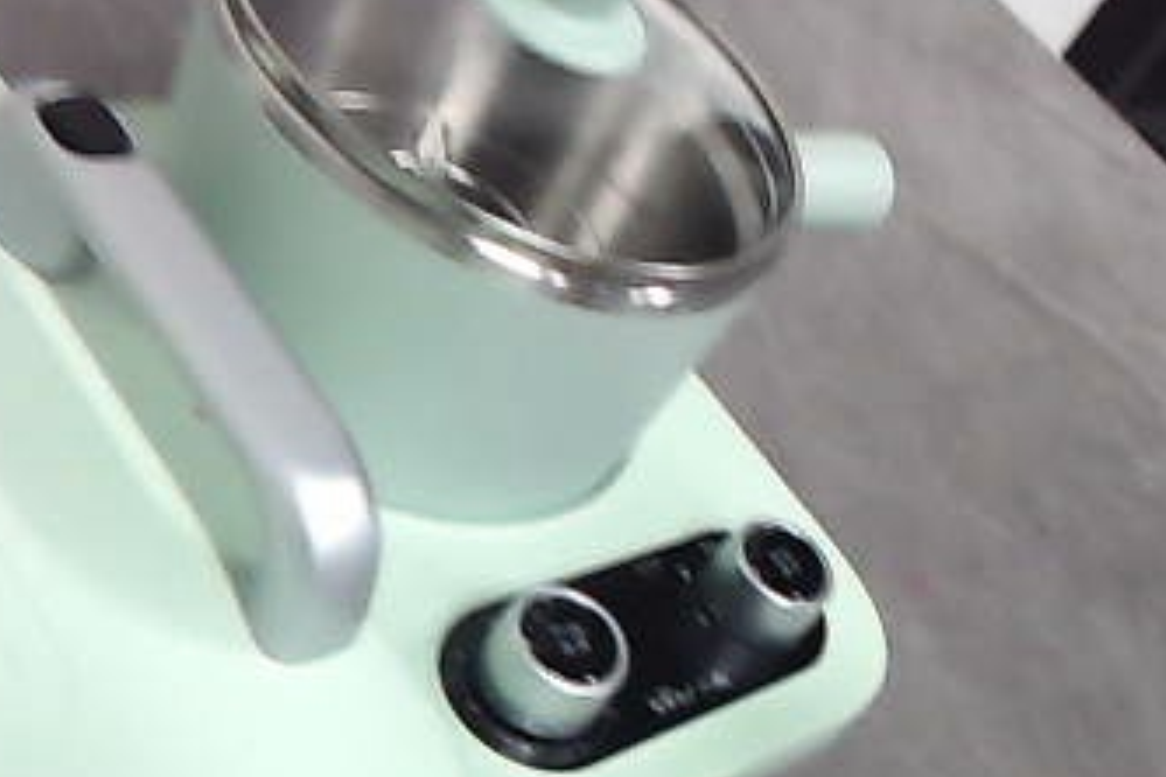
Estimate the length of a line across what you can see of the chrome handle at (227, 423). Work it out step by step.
Physical span ≈ 13.6 cm
Edges: (12, 94), (358, 624)
Apparent span = √((358 - 12)² + (624 - 94)²) = 633 px
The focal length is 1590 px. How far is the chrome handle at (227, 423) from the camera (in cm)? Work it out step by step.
Depth = focal length × physical span / apparent span = 1590 × 13.6 / 633 = 34.2 cm
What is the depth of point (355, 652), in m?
0.33
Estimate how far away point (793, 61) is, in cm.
81.8
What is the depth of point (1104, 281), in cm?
82.2
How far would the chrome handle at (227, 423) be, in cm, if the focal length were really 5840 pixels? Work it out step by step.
Depth = focal length × physical span / apparent span = 5840 × 13.6 / 633 = 125.5 cm
